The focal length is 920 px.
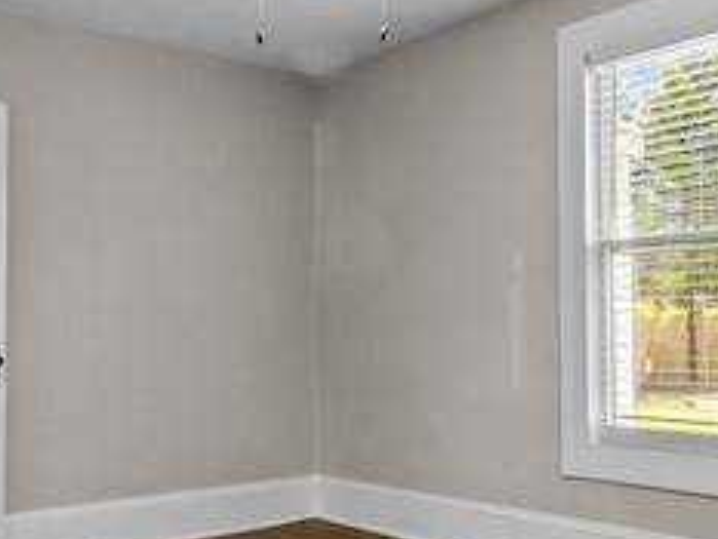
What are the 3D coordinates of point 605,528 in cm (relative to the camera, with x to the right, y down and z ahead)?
(107, 114, 395)

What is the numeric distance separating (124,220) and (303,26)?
1363 millimetres

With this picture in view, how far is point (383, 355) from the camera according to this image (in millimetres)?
5188

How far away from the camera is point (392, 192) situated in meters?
5.24

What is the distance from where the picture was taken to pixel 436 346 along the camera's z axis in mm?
4891

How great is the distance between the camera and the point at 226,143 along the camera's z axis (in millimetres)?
5360

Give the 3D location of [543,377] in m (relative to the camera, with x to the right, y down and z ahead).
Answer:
(0.86, 0.52, 4.32)

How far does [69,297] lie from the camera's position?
183 inches

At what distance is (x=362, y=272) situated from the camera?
5.40m

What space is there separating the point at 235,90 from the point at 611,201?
2.34 meters

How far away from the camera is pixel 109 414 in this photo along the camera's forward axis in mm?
4714

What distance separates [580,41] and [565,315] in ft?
4.00

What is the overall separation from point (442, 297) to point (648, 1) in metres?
1.70

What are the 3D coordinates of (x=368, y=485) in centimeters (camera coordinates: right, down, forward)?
(5, 125, 516)

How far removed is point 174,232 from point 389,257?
120 centimetres

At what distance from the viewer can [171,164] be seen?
5105 mm

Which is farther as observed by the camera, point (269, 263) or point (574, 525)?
point (269, 263)

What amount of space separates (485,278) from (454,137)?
78 centimetres

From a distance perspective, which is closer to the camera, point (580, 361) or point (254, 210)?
point (580, 361)

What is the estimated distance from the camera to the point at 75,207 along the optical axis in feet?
15.5

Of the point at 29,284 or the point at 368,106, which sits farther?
the point at 368,106
